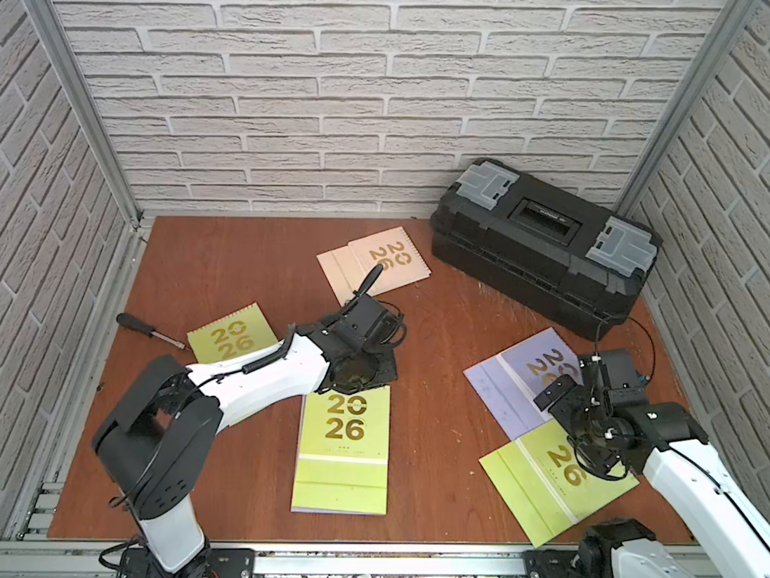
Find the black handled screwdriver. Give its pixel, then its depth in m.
(129, 320), 1.024 m
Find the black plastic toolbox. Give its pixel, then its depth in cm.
(575, 263), 92.8 cm
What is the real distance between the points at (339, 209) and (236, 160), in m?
0.277
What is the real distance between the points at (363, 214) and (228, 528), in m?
0.750
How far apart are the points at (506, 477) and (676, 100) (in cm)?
81.0
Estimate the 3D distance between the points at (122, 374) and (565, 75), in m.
1.036
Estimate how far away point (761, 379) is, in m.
0.837
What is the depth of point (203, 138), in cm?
111.1
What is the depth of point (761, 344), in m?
0.839
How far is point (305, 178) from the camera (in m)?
1.196
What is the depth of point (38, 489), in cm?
87.0
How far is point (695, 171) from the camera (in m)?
1.007
